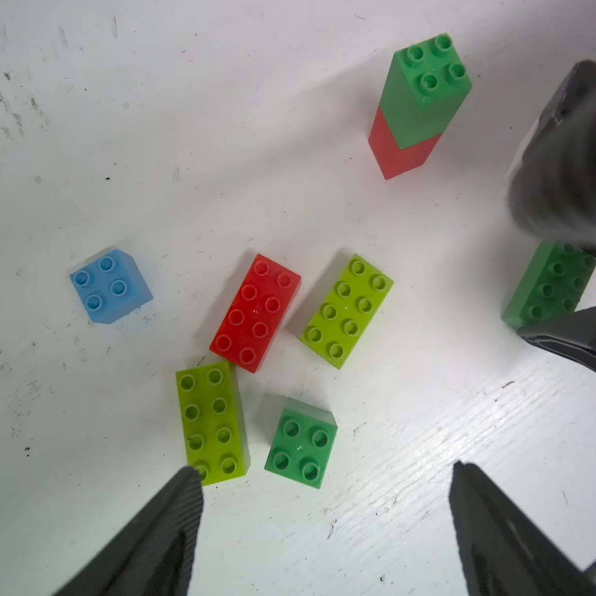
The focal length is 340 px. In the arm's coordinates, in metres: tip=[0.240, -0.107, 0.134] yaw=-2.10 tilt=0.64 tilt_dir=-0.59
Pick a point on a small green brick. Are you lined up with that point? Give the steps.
Small green brick: pixel (301, 443)
Where the gripper would land if lowered straight down: (324, 422)
Gap right in the picture ≈ -0.011 m
Gap up in the picture ≈ -0.010 m
Picture right, in the arm's axes = (cos(yaw), sin(yaw)) = (cos(-2.10), sin(-2.10)) = (-0.505, -0.863)
Picture up, in the arm's axes = (-sin(yaw), cos(yaw)) = (0.863, -0.505)
Move = gap right × picture right + gap up × picture up = -0.011 × (-0.505, -0.863) + (-0.010) × (0.863, -0.505) = (-0.003, 0.015) m
Goal = tip + move = (0.240, -0.107) + (-0.003, 0.015) = (0.237, -0.092) m
Distance to move = √((-0.003)² + 0.015²) = 0.015 m
Lined up (within 0.02 m)? 0.015 < 0.02, so yes
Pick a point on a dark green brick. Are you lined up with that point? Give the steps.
Dark green brick: pixel (548, 286)
Where the gripper would land if lowered straight down: (324, 422)
Gap right in the picture ≈ 0.145 m
Gap up in the picture ≈ 0.075 m
Picture right, in the arm's axes = (cos(yaw), sin(yaw)) = (cos(-2.10), sin(-2.10)) = (-0.505, -0.863)
Picture up, in the arm's axes = (-sin(yaw), cos(yaw)) = (0.863, -0.505)
Move = gap right × picture right + gap up × picture up = 0.145 × (-0.505, -0.863) + 0.075 × (0.863, -0.505) = (-0.009, -0.163) m
Goal = tip + move = (0.240, -0.107) + (-0.009, -0.163) = (0.231, -0.270) m
Distance to move = √((-0.009)² + (-0.163)²) = 0.163 m
Lined up (within 0.02 m)? 0.163 ≥ 0.02, so no
